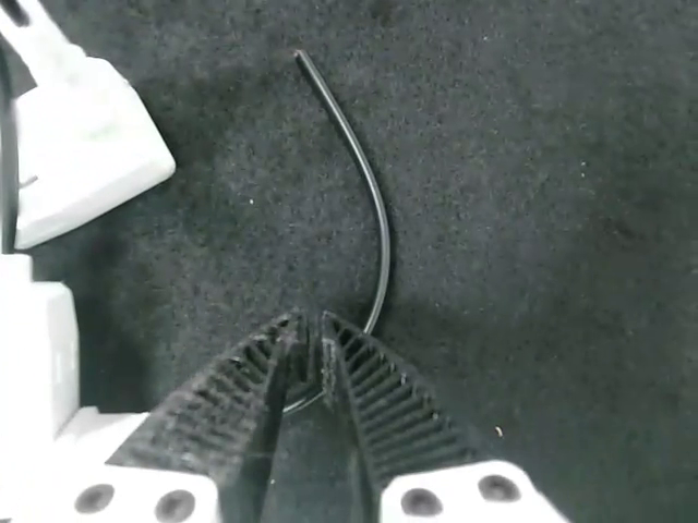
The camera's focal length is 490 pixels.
- distance from camera to the surface at (530, 60)?
- Approx. 17.2 centimeters.
- distance the surface at (446, 60) and the surface at (530, 60)
- Approx. 2.9 centimeters.
- Say the depth of the surface at (421, 138).
- Approx. 16.9 centimeters.
